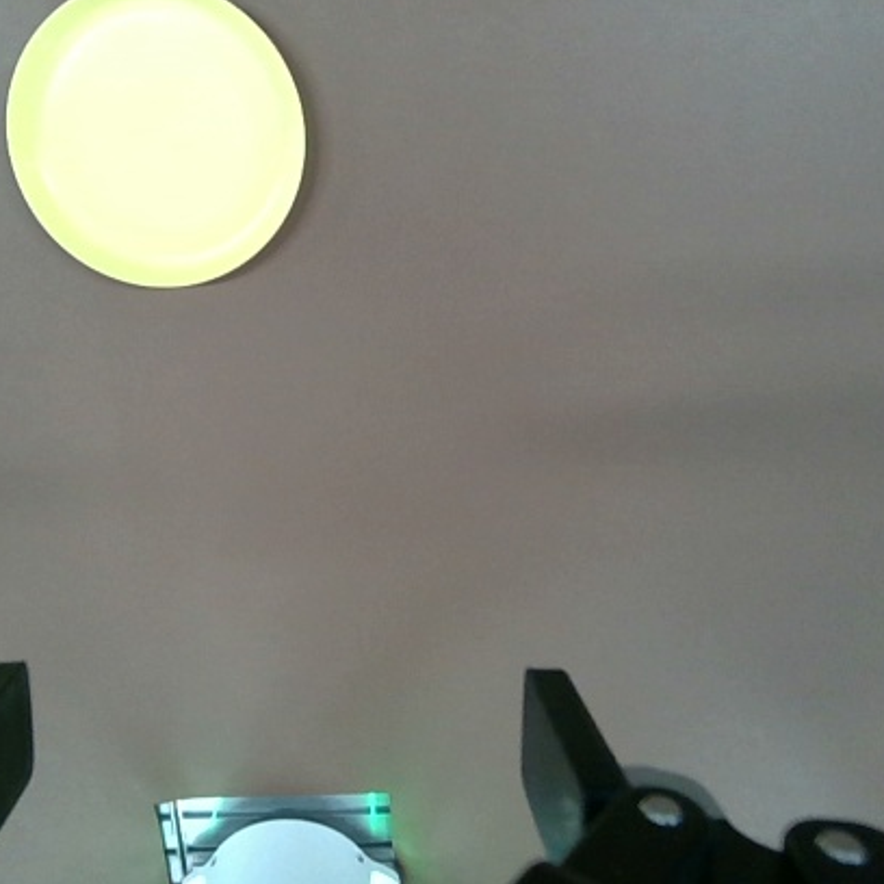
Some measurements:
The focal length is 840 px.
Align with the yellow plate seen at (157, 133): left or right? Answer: Left
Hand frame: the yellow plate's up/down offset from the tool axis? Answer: Up 175 millimetres
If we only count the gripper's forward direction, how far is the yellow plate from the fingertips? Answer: 390 millimetres
